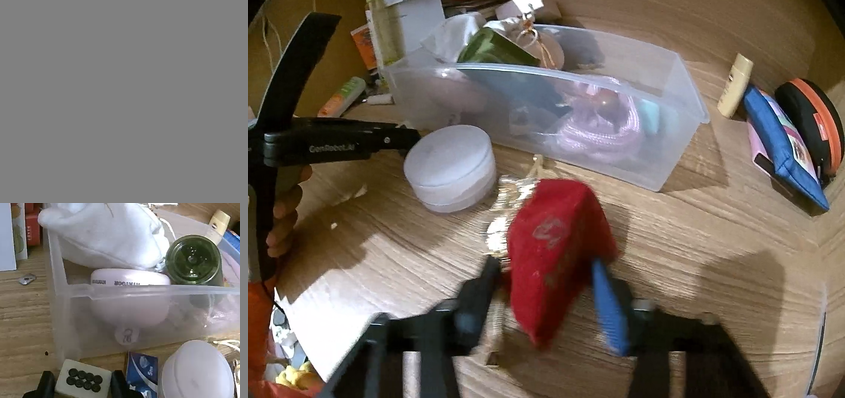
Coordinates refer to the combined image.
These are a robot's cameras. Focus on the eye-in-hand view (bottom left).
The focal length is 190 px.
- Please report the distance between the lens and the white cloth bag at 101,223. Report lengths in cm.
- The white cloth bag at 101,223 is at a depth of 10.4 centimetres.
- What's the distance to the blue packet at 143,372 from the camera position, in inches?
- Along the camera's viewing axis, the blue packet at 143,372 is 5.2 inches out.
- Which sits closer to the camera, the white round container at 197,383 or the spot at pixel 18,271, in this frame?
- Between the white round container at 197,383 and the spot at pixel 18,271, the one more in the foreground is the white round container at 197,383.
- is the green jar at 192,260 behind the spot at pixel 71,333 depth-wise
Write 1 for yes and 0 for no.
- 1
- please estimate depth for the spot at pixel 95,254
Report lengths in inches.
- In camera coordinates, the spot at pixel 95,254 has a depth of 4.5 inches.
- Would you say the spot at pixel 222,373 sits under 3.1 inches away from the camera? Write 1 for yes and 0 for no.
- 0
